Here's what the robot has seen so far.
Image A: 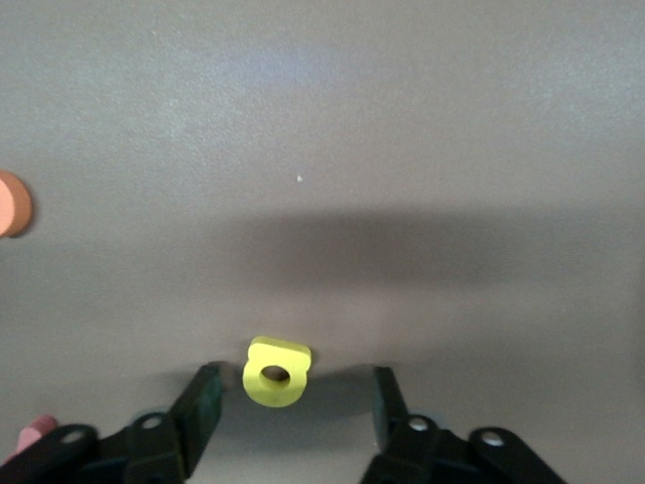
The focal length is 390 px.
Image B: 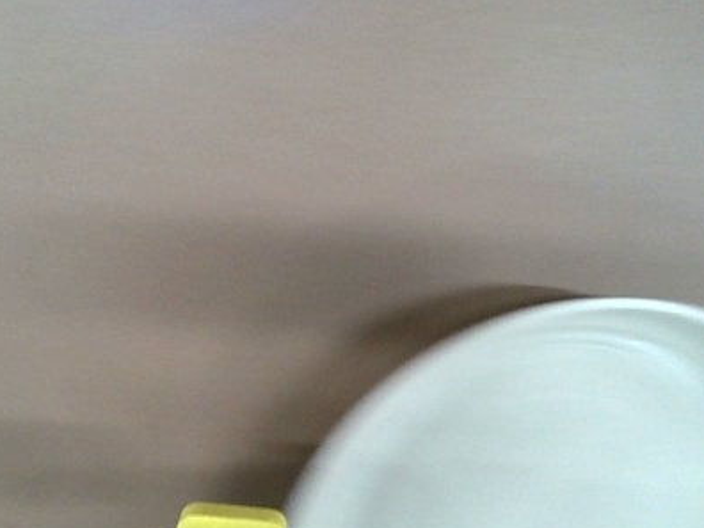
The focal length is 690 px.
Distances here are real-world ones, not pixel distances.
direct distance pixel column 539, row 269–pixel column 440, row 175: 5 cm
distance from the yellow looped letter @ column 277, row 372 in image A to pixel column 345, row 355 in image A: 3 cm
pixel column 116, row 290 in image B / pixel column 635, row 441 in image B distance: 18 cm
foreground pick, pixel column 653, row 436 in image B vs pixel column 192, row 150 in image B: Pixel column 192, row 150 in image B
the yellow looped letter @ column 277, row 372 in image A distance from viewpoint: 16 cm
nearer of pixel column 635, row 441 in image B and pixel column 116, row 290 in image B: Pixel column 116, row 290 in image B
